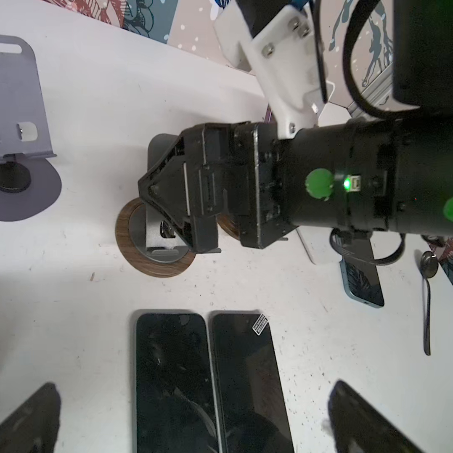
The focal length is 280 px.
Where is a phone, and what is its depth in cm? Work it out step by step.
Position in the image: (176, 412)
Edge pixels: (135, 402), (214, 401)
Apparent span = sqrt((214 - 135)^2 + (402 - 401)^2) = 79 px
Actual span ≈ 7.0 cm
Distance from the camera = focal length * actual span / apparent span = 280 * 7.0 / 79 = 24.8 cm
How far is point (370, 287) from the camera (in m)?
0.43
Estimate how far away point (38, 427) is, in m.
0.08
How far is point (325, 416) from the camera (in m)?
0.30
